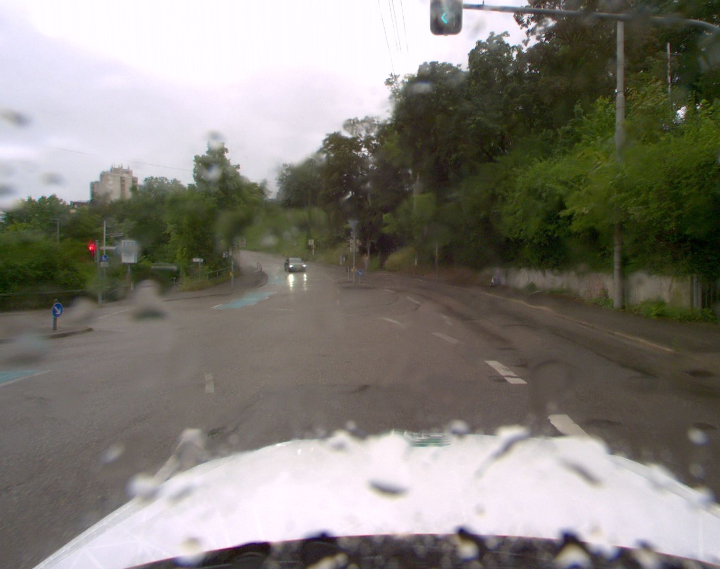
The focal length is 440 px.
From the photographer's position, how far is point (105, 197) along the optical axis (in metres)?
82.5

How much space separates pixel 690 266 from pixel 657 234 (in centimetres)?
130

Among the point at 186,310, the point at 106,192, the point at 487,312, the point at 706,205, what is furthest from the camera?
the point at 106,192

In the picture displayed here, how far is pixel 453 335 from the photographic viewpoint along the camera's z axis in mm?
9936

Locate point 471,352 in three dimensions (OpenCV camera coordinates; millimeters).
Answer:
(2065, 1220, 7872)

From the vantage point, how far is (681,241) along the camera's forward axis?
34.8 feet

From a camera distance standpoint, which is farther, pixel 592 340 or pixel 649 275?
pixel 649 275

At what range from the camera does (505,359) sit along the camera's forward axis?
23.7ft

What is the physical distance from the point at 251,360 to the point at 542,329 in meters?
6.94

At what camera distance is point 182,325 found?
13977mm

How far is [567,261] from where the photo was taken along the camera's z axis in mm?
17751

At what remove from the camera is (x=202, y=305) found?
69.2 feet

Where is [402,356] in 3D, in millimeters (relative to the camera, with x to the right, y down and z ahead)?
(783, 1240, 7672)

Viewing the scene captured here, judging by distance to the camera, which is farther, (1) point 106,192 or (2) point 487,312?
(1) point 106,192

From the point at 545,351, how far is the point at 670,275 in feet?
20.0

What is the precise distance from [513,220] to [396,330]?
37.1 ft

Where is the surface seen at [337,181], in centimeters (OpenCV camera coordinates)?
(-235, -1202, 5203)

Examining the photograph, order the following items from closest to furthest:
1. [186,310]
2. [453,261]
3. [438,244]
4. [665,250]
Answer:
[665,250], [186,310], [438,244], [453,261]

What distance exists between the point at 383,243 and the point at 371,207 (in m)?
5.15

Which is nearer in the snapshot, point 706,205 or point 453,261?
point 706,205

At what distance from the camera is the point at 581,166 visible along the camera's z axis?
16.8 metres

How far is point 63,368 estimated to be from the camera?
28.0 ft

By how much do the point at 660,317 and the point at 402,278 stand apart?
25.6 m
